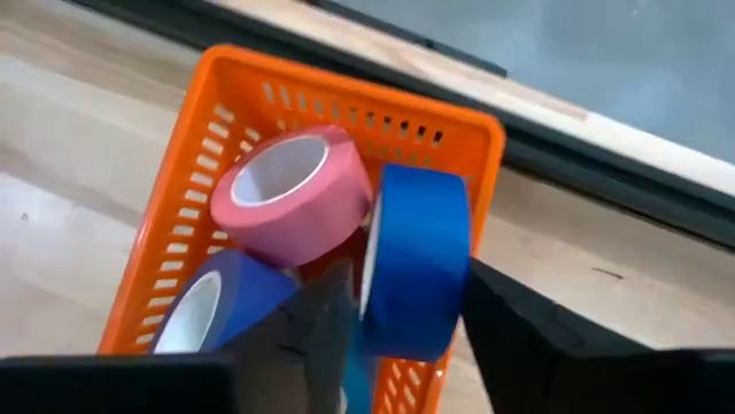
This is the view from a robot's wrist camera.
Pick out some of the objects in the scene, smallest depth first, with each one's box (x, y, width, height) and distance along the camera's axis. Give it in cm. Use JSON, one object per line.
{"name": "pink tape roll", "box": [210, 125, 162, 143], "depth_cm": 12.8}
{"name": "orange plastic basket", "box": [99, 45, 406, 368], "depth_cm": 14.6}

